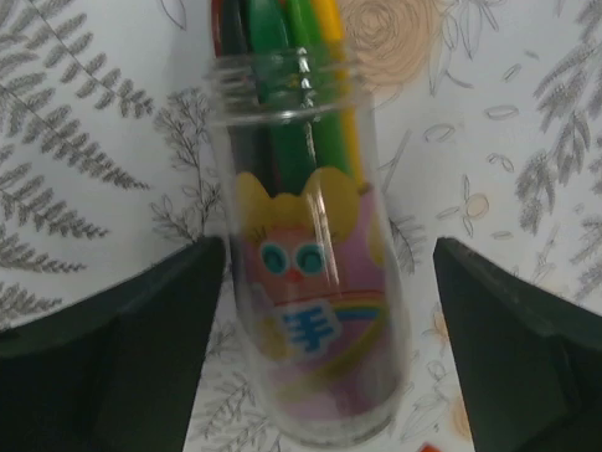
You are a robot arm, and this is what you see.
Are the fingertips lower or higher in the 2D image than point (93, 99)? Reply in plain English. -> The fingertips are lower in the 2D image.
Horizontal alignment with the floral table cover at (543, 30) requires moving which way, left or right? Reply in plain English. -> right
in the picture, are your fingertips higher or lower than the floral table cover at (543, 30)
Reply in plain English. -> The fingertips are lower in the picture.
